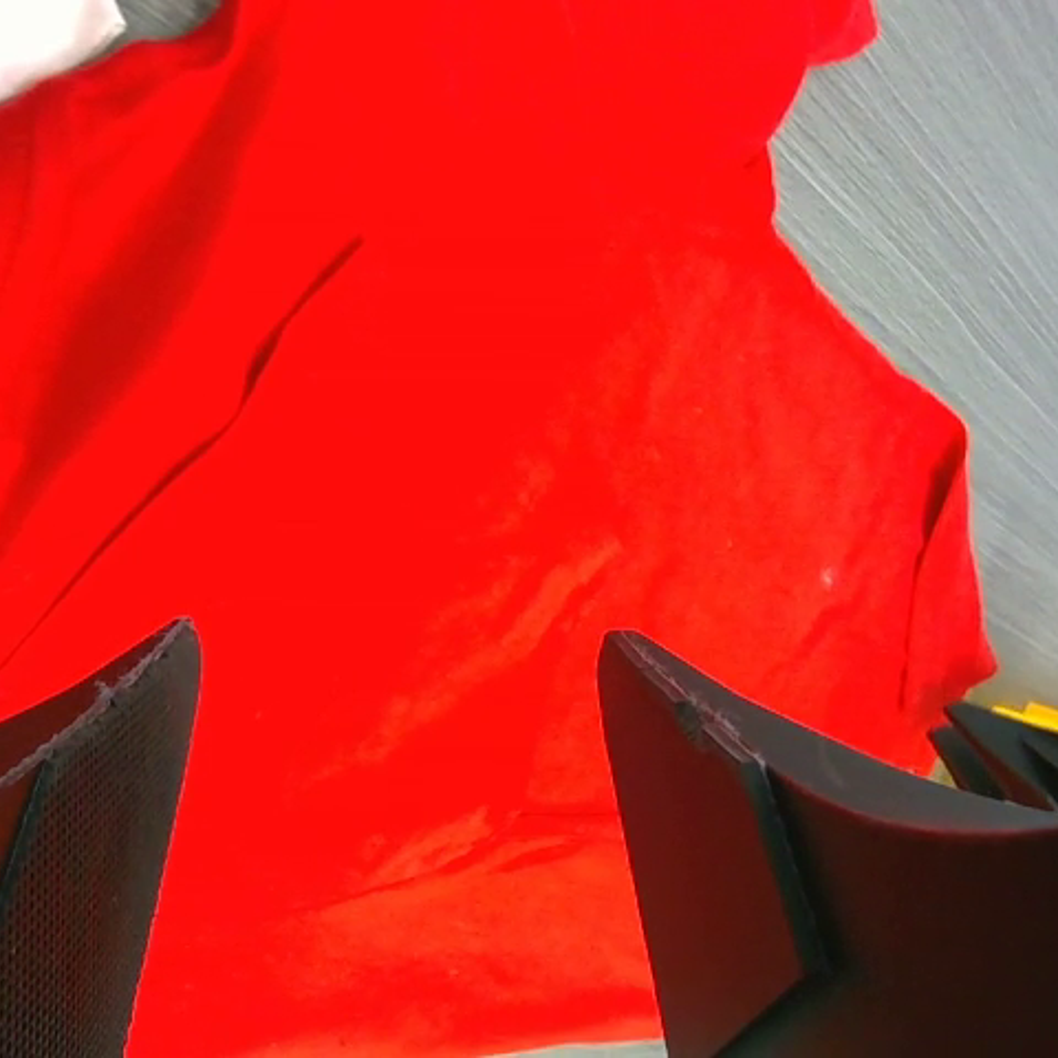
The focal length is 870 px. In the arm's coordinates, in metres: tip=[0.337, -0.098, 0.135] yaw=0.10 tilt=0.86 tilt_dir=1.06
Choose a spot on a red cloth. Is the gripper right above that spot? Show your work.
Red cloth: pixel (386, 340)
Going straight down, the gripper lands at: (178, 527)
Offset right in the picture ≈ 0.067 m
Offset up in the picture ≈ 0.053 m
Picture right, in the arm's axes = (cos(yaw), sin(yaw)) = (cos(0.10), sin(0.10)) = (0.995, 0.100)
Picture up, in the arm's axes = (-sin(yaw), cos(yaw)) = (-0.100, 0.995)
Move = offset right · picture right + offset up · picture up = 0.067 · (0.995, 0.100) + 0.053 · (-0.100, 0.995) = (0.061, 0.059) m
Target = tip + move = (0.337, -0.098) + (0.061, 0.059) = (0.398, -0.039) m
Distance to move = √(0.061² + 0.059²) = 0.085 m
Lined up (within 0.02 m)? 0.085 ≥ 0.02, so no
